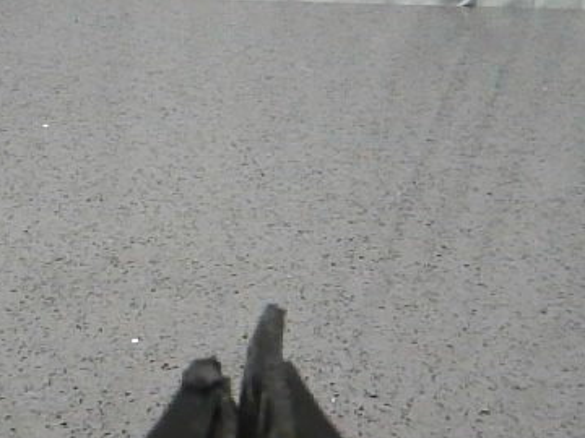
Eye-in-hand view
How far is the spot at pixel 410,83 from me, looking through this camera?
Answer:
Around 63.5 centimetres.
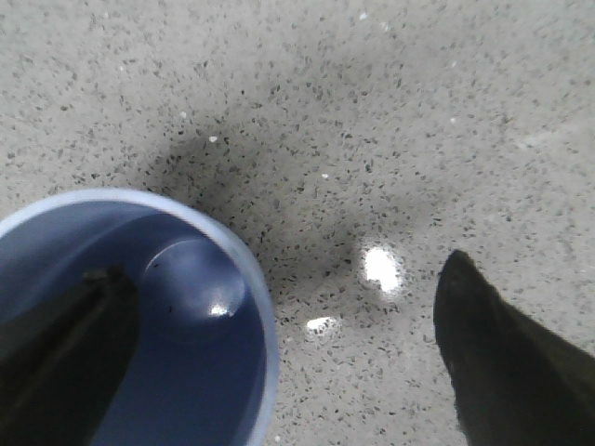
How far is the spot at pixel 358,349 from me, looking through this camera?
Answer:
Around 20.8 centimetres.
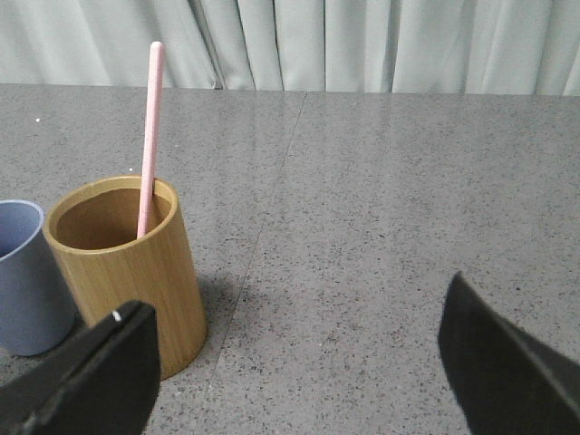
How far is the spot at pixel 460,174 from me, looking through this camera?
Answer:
Around 52.8 centimetres.
